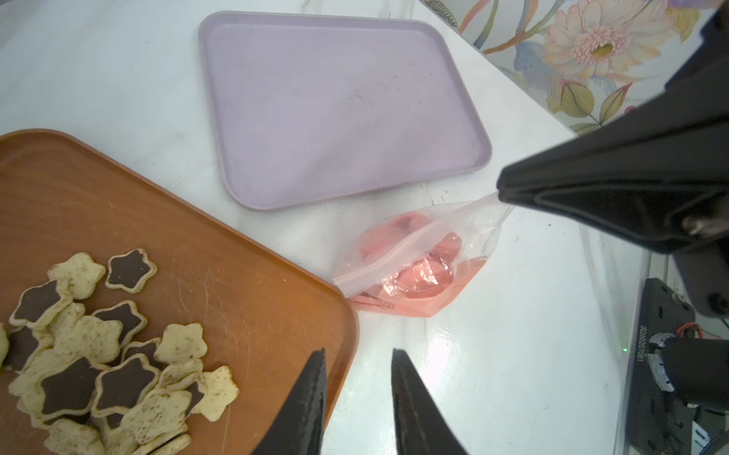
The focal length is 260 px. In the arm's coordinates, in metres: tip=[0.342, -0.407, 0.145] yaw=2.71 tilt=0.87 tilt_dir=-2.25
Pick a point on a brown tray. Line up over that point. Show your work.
Brown tray: at (77, 204)
Going straight down, the gripper lands at: (318, 344)
Error right in the image ≈ -0.187 m
Error up in the image ≈ 0.095 m
Image right, in the arm's axes = (cos(yaw), sin(yaw)) = (cos(2.71), sin(2.71)) = (-0.908, 0.418)
Image up, in the arm's axes = (-sin(yaw), cos(yaw)) = (-0.418, -0.908)
Move = error right * image right + error up * image up = -0.187 * (-0.908, 0.418) + 0.095 * (-0.418, -0.908) = (0.130, -0.164) m
Target = tip + move = (0.342, -0.407) + (0.130, -0.164) = (0.472, -0.571) m
Length of the move = sqrt(0.130^2 + (-0.164)^2) = 0.209 m
Lined up to begin with (within 0.02 m)? 0.209 >= 0.02, so no
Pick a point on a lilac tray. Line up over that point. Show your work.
Lilac tray: at (345, 111)
Going straight down, the gripper lands at: (318, 344)
Error right in the image ≈ 0.018 m
Error up in the image ≈ 0.225 m
Image right, in the arm's axes = (cos(yaw), sin(yaw)) = (cos(2.71), sin(2.71)) = (-0.908, 0.418)
Image up, in the arm's axes = (-sin(yaw), cos(yaw)) = (-0.418, -0.908)
Move = error right * image right + error up * image up = 0.018 * (-0.908, 0.418) + 0.225 * (-0.418, -0.908) = (-0.110, -0.197) m
Target = tip + move = (0.342, -0.407) + (-0.110, -0.197) = (0.232, -0.604) m
Length of the move = sqrt((-0.110)^2 + (-0.197)^2) = 0.226 m
Lined up to begin with (within 0.02 m)? 0.226 >= 0.02, so no
